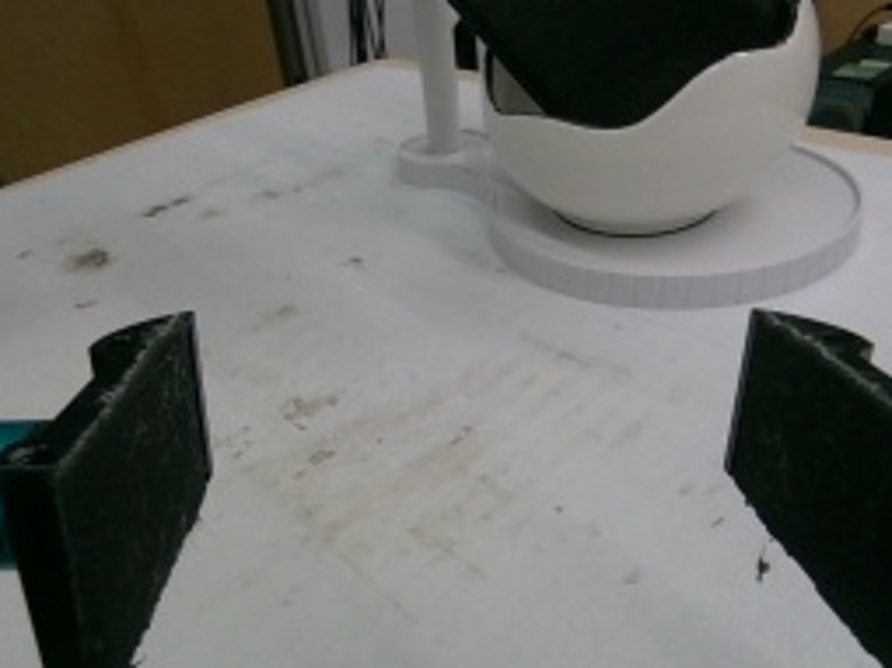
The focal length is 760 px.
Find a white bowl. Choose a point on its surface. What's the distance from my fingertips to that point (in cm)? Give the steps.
Where the fingertips would meet: at (468, 459), depth ≈ 11.2 cm
White bowl: at (638, 180), depth ≈ 29.2 cm
Ahead = object depth - fingertip depth = 29.2 - 11.2 = 18.0 cm
Right of the fingertips ≈ 8.0 cm
Down from the fingertips ≈ -9.4 cm
Distance = sqrt(ahead^2 + right^2 + down^2) = sqrt(18.0^2 + 8.0^2 + (-9.4)^2) = 21.8 cm
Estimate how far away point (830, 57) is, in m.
1.446
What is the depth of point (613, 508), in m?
0.222
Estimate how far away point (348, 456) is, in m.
0.258
